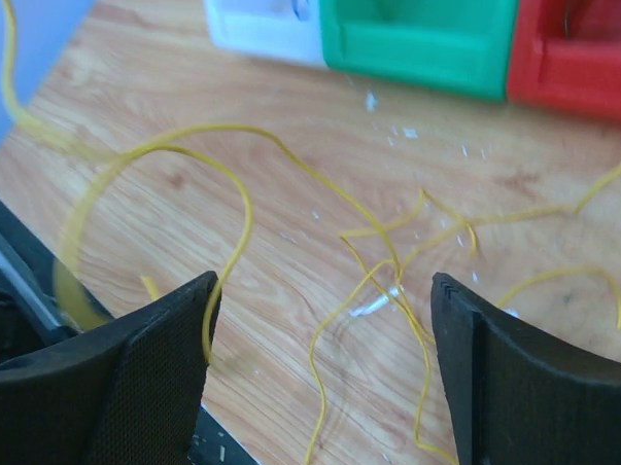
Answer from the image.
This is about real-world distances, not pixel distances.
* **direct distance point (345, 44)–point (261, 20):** 81 mm.
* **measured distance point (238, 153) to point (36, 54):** 432 mm.
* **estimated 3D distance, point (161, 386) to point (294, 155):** 229 mm.
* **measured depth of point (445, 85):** 237 mm.
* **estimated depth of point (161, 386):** 104 mm.
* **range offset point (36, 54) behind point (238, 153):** 255 mm.
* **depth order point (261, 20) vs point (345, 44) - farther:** Point (261, 20).
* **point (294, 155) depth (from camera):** 314 mm.
